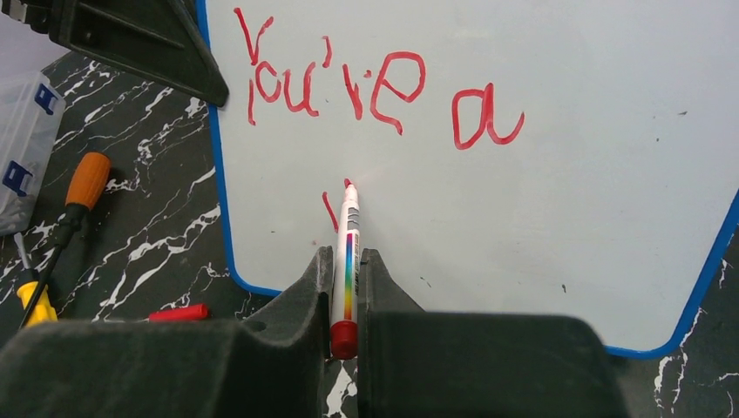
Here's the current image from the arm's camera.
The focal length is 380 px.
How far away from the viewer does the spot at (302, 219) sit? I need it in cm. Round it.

Somewhere near 25 centimeters.

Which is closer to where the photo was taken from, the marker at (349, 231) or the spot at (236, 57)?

The marker at (349, 231), by the look of it.

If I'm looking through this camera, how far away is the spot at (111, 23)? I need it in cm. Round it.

Roughly 20 centimeters from the viewpoint.

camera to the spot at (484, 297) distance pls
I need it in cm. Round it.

Roughly 24 centimeters from the viewpoint.

